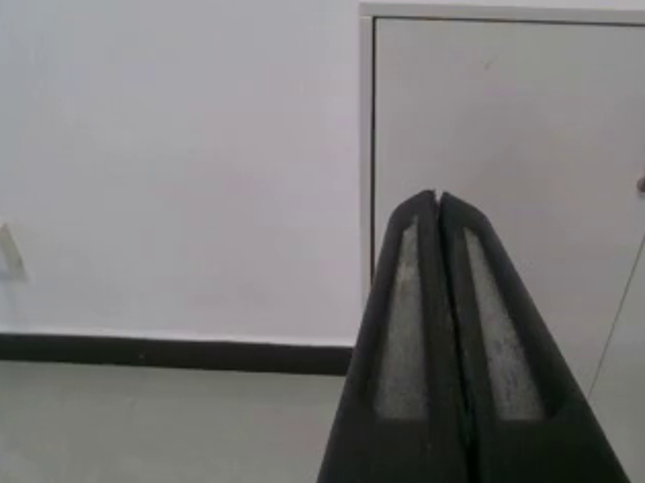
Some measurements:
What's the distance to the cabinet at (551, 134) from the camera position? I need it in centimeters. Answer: Somewhere near 55.2cm.
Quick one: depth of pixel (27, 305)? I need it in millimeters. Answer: About 1229mm from the camera.
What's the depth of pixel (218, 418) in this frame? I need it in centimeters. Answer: That's 120.8cm.
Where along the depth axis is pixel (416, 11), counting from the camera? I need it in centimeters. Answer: 48.9cm or so.
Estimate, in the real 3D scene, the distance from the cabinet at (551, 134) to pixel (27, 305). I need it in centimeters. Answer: approx 99.8cm
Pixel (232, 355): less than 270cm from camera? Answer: Yes
